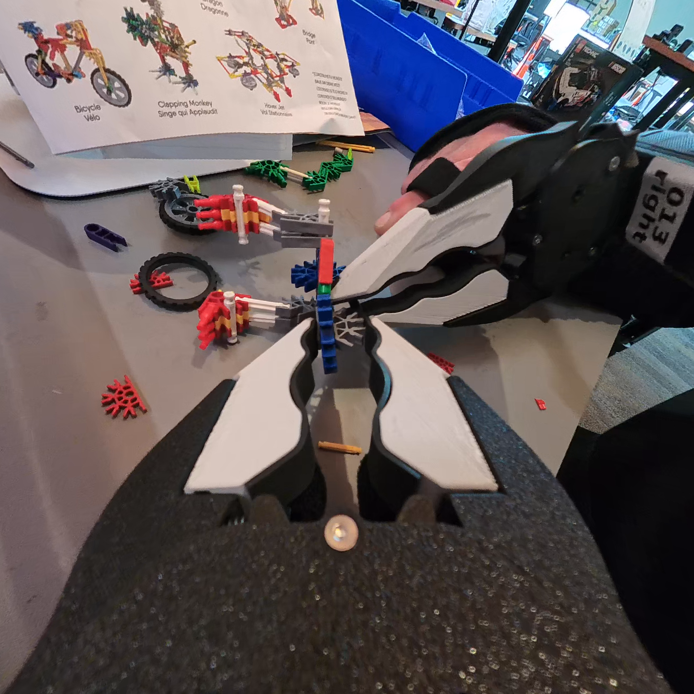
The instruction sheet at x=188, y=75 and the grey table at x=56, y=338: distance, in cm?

It comes to 14.9 cm.

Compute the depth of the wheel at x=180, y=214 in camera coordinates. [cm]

That's 22.7 cm.

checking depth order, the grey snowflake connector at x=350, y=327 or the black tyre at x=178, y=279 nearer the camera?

The grey snowflake connector.

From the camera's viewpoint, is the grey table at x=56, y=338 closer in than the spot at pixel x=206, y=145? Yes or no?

Yes

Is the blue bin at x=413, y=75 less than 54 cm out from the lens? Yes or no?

Yes

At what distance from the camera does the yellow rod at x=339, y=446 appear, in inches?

That's 6.5 in.

